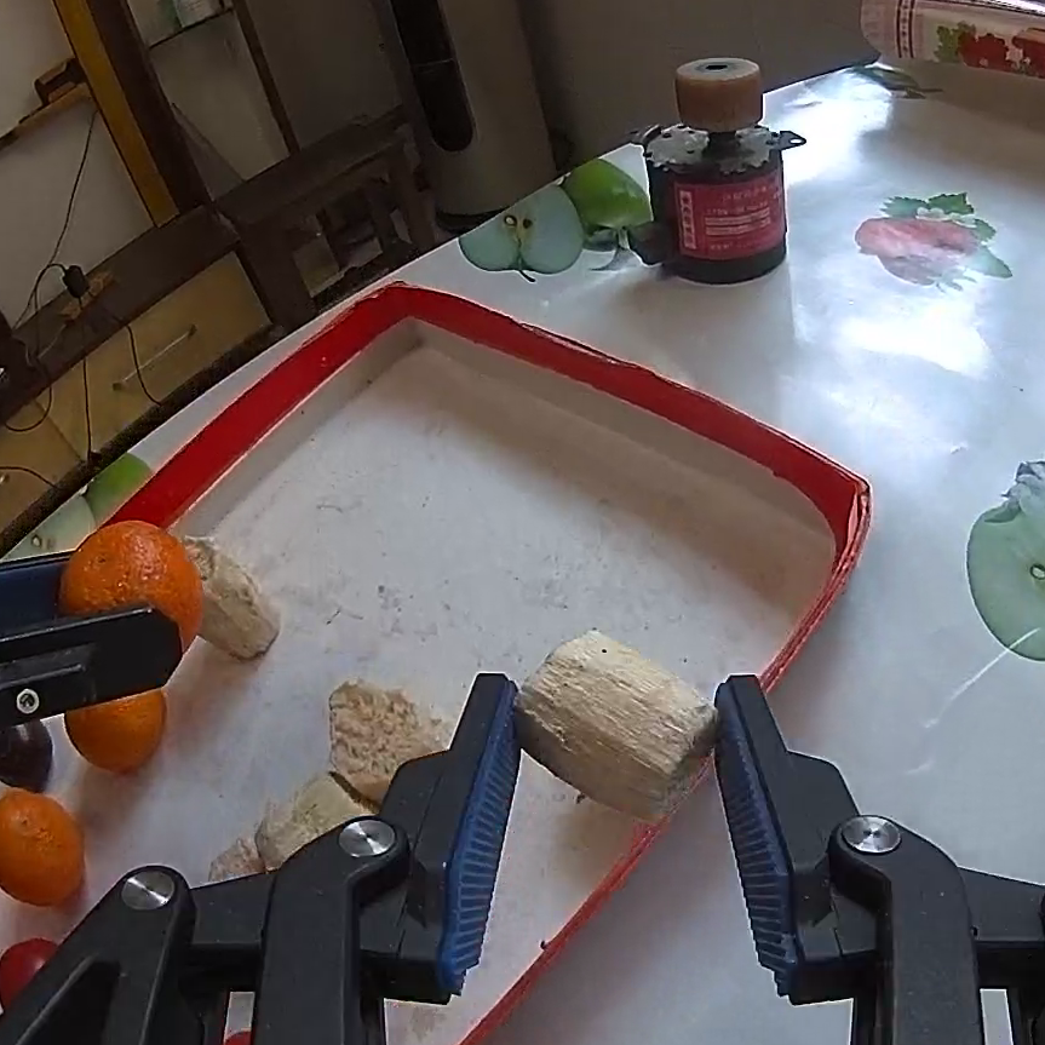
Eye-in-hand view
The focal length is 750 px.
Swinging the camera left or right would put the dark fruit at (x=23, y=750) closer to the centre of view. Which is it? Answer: Left
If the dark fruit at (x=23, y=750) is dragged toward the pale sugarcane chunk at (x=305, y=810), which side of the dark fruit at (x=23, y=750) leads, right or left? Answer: Right
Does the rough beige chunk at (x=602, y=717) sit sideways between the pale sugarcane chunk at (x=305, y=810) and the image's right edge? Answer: Yes
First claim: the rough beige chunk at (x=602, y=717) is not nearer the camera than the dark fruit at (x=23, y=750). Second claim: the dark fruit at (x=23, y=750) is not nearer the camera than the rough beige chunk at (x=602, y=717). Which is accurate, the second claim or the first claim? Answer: The second claim
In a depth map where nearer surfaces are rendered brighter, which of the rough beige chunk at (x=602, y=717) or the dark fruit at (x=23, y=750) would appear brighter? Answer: The rough beige chunk
